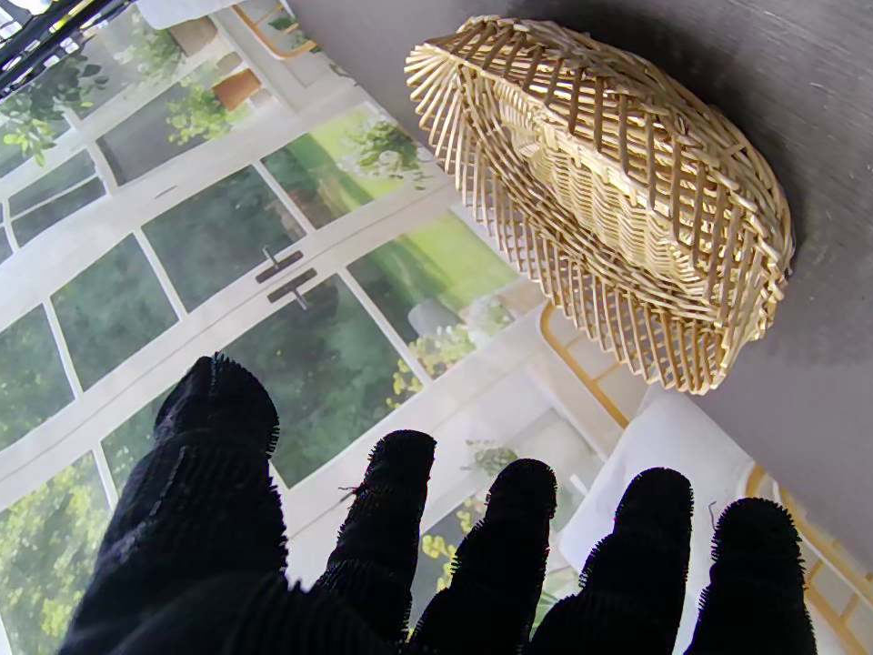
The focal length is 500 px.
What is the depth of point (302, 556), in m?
0.56
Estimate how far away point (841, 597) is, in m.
0.45
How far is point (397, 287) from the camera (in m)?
0.67
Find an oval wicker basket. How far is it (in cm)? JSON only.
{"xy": [607, 200], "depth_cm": 35.9}
